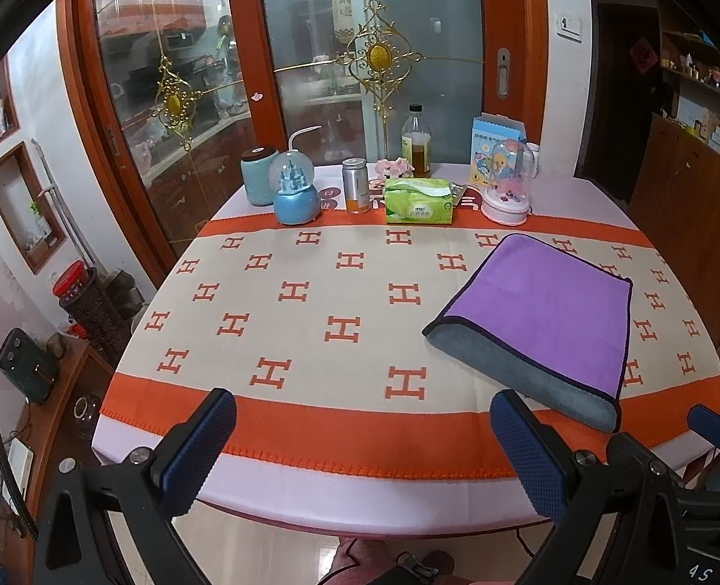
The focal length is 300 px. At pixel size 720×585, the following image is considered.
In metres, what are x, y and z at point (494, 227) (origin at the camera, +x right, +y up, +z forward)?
(0.277, 0.137, 0.574)

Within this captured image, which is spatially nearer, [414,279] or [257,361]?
[257,361]

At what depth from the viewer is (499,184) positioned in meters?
0.547

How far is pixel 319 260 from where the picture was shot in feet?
1.761

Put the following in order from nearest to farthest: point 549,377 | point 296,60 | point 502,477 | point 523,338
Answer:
point 502,477 → point 549,377 → point 523,338 → point 296,60

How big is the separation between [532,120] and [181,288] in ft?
3.359

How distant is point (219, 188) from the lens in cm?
103.7

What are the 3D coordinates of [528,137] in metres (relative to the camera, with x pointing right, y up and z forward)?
(0.516, 0.482, 0.741)

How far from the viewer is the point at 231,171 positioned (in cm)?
98.8

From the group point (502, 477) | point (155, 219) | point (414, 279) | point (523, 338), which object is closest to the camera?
point (502, 477)

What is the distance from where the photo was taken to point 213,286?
0.514 metres

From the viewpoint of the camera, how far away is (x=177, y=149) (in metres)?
0.910

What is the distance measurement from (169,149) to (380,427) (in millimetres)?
1192

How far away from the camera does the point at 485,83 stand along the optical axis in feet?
2.205

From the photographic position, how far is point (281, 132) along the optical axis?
825mm

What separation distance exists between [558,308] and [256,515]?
503mm

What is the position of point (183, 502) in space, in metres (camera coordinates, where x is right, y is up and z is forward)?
(-0.051, -0.060, 0.061)

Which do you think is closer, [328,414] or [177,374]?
[328,414]

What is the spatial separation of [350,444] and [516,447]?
25.5 cm

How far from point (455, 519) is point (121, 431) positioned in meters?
0.458

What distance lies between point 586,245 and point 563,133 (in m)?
0.472

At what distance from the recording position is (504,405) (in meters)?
0.099

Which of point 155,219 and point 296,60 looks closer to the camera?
point 296,60
